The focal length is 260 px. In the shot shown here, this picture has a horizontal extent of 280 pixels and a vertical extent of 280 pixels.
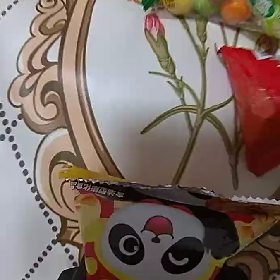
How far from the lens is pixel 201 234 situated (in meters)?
0.07

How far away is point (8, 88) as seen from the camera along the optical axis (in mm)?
162

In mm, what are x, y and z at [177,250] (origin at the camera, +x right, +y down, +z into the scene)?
(11, 32, 69)

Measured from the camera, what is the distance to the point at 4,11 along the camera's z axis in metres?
0.17

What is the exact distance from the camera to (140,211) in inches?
2.81

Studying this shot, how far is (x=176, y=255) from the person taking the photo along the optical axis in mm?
69

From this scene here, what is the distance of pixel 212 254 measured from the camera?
68 millimetres

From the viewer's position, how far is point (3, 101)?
161 mm

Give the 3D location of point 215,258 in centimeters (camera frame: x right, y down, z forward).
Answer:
(2.3, 3.5, 6.8)

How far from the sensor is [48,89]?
0.531 feet

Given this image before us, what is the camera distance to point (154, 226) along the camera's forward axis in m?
0.07
